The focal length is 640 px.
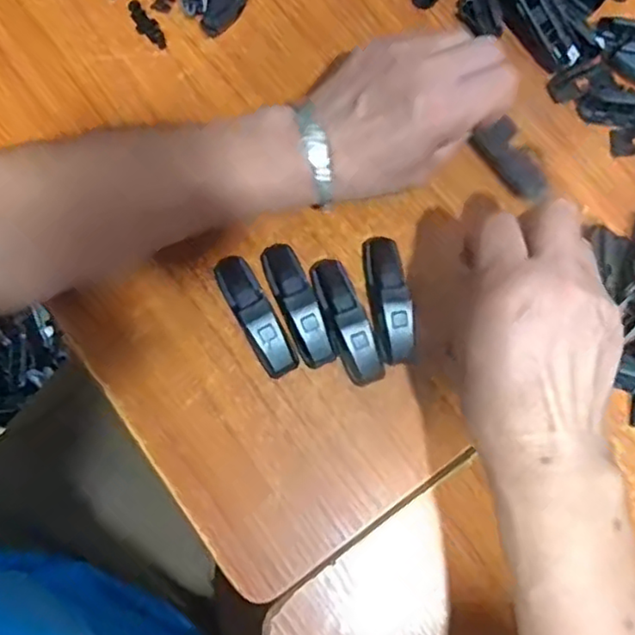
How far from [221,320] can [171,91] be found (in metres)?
0.152

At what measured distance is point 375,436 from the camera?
0.370m

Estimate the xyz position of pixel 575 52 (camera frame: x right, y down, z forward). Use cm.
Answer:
(16.5, -16.9, 41.1)

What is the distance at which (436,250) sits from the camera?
0.389 m

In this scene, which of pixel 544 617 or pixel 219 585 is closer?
pixel 544 617

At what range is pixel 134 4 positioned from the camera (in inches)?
15.95

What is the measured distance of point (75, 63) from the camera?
40.6 centimetres

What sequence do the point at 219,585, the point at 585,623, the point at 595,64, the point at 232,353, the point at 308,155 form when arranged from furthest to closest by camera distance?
the point at 219,585, the point at 595,64, the point at 232,353, the point at 308,155, the point at 585,623

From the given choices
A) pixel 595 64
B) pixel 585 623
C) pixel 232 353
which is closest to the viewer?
pixel 585 623

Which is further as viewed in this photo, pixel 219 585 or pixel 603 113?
pixel 219 585

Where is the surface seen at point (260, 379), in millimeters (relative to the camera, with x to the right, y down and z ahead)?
(-34, 36, 373)

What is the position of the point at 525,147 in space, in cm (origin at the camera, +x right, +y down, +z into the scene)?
(12.6, -10.3, 39.1)

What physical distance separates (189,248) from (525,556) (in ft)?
0.793

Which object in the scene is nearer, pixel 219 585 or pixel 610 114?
pixel 610 114

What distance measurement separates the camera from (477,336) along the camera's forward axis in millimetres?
293

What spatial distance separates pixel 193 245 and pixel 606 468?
0.247 meters

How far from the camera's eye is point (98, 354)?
1.218ft

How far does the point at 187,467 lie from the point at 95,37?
0.918 feet

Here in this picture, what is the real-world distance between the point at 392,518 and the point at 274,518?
0.067 m

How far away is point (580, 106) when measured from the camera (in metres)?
0.405

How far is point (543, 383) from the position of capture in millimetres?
282

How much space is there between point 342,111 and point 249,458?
19.9 centimetres

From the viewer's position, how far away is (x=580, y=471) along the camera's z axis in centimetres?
27.6
